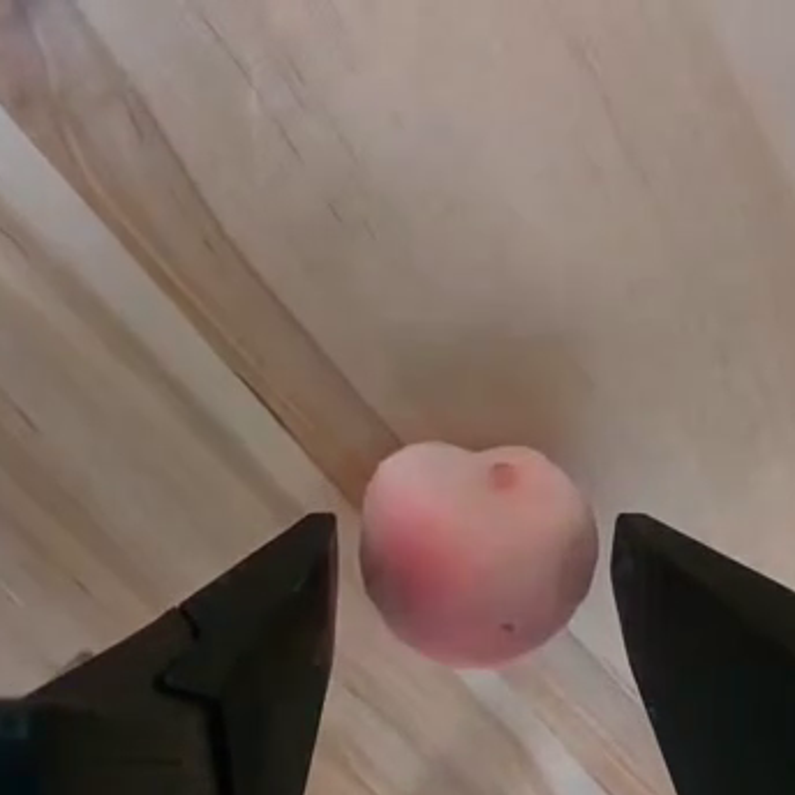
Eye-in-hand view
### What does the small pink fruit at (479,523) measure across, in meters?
0.032 meters

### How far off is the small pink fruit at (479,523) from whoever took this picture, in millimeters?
98 millimeters

